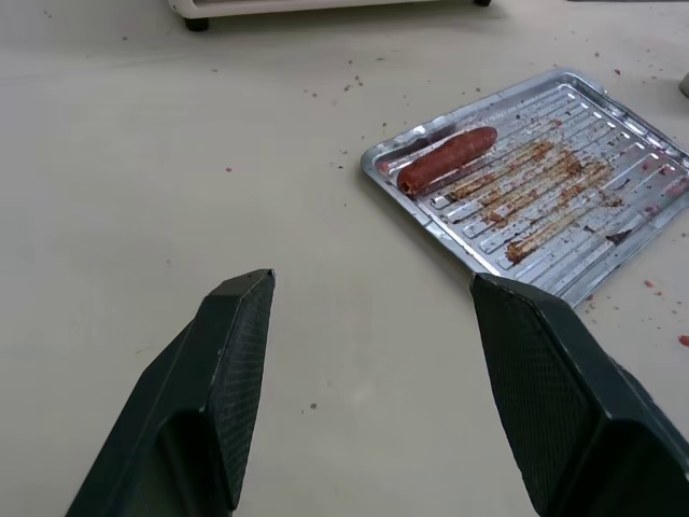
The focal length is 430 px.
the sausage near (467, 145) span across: 1.7 centimetres
